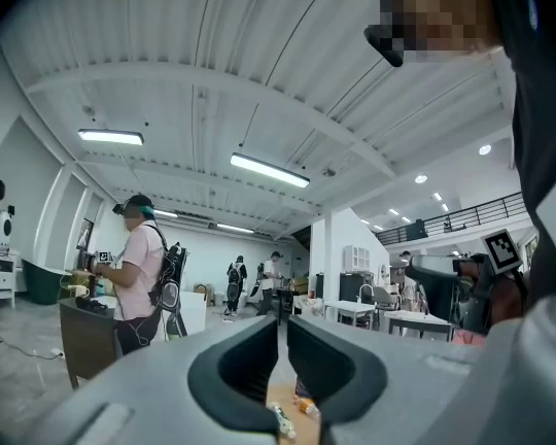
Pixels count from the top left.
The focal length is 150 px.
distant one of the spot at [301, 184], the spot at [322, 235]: The spot at [322, 235].
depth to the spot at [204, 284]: 442 centimetres.
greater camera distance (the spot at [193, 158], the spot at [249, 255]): The spot at [249, 255].
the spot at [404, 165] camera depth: 188 centimetres.
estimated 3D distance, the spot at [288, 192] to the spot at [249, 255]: 311 centimetres.
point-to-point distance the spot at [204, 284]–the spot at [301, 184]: 424 centimetres.
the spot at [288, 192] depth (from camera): 324 centimetres.
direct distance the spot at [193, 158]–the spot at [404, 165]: 329 centimetres.
